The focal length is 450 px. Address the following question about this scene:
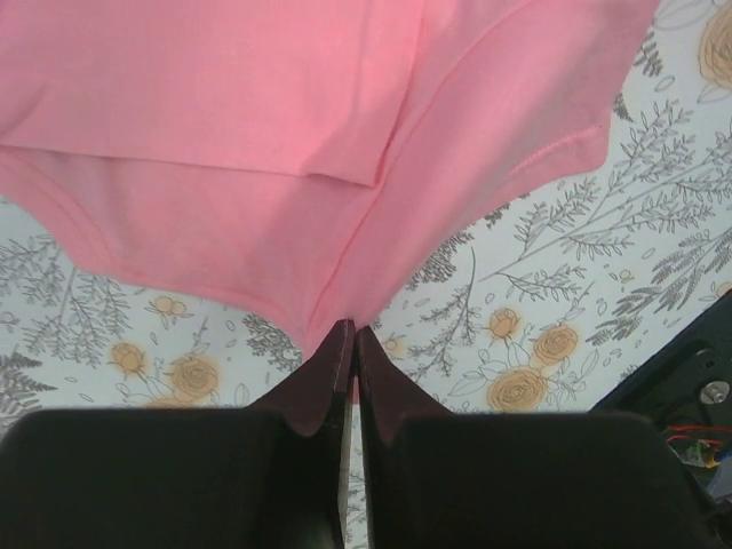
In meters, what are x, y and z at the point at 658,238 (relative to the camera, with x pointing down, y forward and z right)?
(-0.022, 0.246, 0.167)

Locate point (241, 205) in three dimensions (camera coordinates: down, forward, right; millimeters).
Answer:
(-36, 222, -57)

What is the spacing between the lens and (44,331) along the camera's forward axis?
0.816 ft

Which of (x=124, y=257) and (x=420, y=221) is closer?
(x=420, y=221)

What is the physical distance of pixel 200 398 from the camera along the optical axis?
27.7 cm

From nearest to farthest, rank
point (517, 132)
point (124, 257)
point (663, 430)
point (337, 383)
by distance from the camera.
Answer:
point (337, 383) → point (517, 132) → point (124, 257) → point (663, 430)

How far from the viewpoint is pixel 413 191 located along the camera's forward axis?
0.603 feet

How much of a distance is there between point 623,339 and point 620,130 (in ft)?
0.427

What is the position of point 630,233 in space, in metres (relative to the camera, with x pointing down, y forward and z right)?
(-0.024, 0.243, 0.150)

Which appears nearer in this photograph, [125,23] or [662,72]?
[125,23]

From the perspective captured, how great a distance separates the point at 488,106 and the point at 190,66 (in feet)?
0.418

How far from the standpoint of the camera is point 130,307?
0.804 ft

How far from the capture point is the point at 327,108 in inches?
8.01

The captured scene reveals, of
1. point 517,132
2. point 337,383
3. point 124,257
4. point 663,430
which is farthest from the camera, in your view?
point 663,430

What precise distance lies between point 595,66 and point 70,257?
0.266 meters

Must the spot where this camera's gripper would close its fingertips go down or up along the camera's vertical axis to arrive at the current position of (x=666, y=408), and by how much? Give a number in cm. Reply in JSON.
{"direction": "down", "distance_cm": 7.1}

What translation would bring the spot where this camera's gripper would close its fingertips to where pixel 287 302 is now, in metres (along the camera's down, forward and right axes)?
(-0.005, 0.094, -0.036)

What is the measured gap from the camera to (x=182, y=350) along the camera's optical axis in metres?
0.260

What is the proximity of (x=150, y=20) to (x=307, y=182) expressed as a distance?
93mm

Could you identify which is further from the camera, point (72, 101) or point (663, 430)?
point (663, 430)

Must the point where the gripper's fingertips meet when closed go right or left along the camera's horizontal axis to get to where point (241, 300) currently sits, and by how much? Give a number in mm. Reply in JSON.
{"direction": "left", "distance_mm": 61}

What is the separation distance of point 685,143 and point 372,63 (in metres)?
0.163

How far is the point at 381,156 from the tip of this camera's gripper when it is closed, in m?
0.093

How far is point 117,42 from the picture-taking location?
18.6 cm

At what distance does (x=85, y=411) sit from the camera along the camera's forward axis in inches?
1.31

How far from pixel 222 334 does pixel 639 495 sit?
0.812 feet

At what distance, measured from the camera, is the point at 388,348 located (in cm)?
26.8
